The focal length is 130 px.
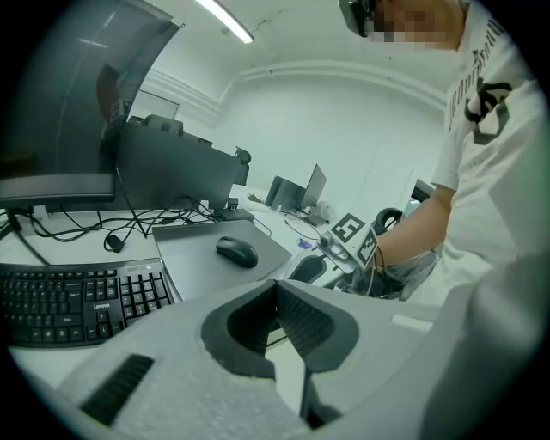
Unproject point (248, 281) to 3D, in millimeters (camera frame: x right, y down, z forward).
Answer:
(-59, 142, 267)

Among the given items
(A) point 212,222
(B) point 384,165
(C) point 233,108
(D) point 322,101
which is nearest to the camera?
(A) point 212,222

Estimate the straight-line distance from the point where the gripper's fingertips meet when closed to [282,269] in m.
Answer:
0.298

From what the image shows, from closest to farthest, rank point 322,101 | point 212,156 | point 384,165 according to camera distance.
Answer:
point 212,156 → point 384,165 → point 322,101

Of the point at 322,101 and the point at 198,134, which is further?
the point at 198,134

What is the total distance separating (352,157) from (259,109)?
207.4 cm

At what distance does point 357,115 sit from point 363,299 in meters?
2.301

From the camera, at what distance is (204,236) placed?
0.331 meters

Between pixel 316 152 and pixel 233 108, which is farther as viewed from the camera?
pixel 233 108

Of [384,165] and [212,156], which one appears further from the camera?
[384,165]

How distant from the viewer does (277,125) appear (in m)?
2.013

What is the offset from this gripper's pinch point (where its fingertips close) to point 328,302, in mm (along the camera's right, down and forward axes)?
(22, -6, -49)

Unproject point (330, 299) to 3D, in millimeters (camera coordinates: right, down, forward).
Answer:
(32, 48, 64)

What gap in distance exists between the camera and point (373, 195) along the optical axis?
1.412 metres

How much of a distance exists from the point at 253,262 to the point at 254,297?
25.3 centimetres

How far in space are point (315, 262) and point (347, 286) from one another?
89 mm

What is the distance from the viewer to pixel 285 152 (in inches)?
77.79

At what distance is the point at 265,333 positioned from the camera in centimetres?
7.9

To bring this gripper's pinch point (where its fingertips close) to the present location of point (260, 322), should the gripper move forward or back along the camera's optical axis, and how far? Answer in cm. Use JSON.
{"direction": "back", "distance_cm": 3.5}

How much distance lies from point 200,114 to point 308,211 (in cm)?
334.4

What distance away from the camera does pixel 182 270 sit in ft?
0.686

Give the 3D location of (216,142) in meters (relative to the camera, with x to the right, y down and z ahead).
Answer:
(-1.476, -1.909, 2.841)

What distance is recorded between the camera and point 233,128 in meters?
2.538

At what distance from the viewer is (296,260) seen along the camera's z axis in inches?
10.35

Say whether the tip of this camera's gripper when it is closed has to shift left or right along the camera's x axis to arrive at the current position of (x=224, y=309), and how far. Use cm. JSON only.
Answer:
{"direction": "left", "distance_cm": 3.4}

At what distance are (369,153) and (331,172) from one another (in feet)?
1.936

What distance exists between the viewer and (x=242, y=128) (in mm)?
2406
